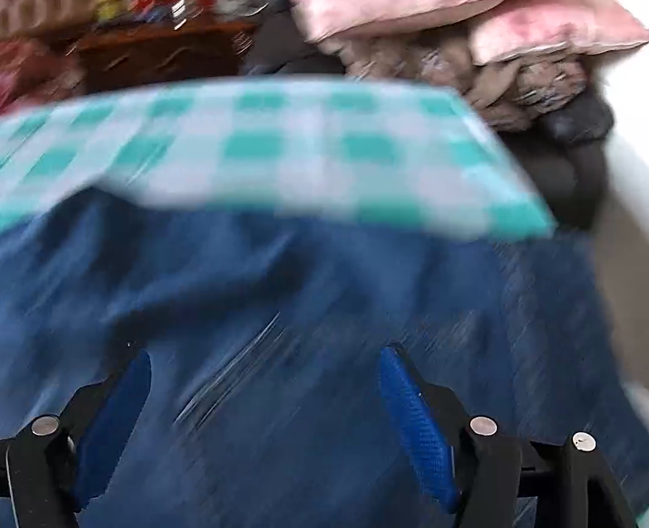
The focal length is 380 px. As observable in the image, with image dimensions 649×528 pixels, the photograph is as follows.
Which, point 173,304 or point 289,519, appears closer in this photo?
point 289,519

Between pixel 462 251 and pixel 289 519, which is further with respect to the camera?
pixel 462 251

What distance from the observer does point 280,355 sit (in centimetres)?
18.1

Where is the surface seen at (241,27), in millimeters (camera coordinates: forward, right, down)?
(886, -209, -666)

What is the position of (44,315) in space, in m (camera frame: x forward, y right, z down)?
(0.177, -0.165, 0.032)

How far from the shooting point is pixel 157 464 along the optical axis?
13.7cm

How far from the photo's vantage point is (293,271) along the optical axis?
0.694 feet

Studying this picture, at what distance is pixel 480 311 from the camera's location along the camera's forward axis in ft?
0.610

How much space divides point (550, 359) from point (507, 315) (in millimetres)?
36

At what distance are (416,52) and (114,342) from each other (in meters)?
0.713

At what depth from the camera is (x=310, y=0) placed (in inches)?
23.46

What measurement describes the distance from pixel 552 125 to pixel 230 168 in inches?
30.32

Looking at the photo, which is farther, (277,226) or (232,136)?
(232,136)

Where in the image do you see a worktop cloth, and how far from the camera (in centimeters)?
(325, 150), 34.1 centimeters

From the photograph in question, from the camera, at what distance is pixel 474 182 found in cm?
32.3

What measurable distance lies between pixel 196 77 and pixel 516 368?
1082mm

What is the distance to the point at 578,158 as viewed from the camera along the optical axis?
2.328 ft

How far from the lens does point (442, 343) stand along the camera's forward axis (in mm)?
181
